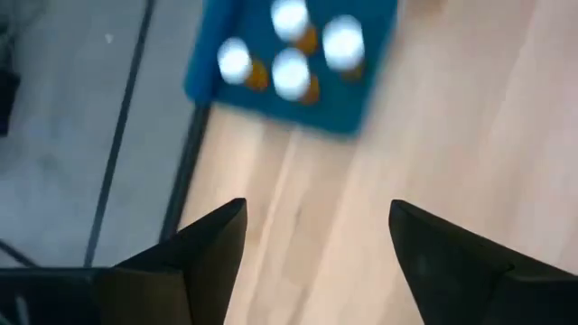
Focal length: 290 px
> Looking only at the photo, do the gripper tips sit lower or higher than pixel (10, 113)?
lower
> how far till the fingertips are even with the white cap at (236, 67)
29.7cm
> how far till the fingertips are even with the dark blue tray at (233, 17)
39.5cm
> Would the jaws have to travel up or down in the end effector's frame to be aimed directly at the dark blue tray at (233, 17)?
up
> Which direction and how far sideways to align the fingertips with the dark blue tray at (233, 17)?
left: 10.0cm
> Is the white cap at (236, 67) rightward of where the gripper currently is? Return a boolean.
false
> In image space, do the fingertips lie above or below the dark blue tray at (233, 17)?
below
